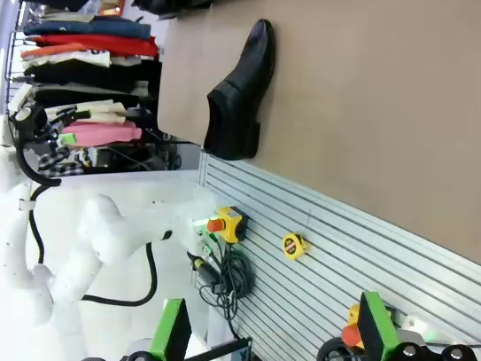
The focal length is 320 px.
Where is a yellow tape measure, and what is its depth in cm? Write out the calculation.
Pixel: (295, 247)
Edges: (287, 235), (300, 255)
Span in pixels = sqrt((300 - 287)^2 + (255 - 235)^2) = 24 px
Real span ≈ 5.7 cm
Depth = focal length * real span / span in pixels = 320 * 5.7 / 24 = 76.0 cm
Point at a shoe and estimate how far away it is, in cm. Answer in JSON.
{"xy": [231, 139], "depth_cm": 56.1}
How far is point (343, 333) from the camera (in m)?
0.54
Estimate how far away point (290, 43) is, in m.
0.51
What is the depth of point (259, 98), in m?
0.56
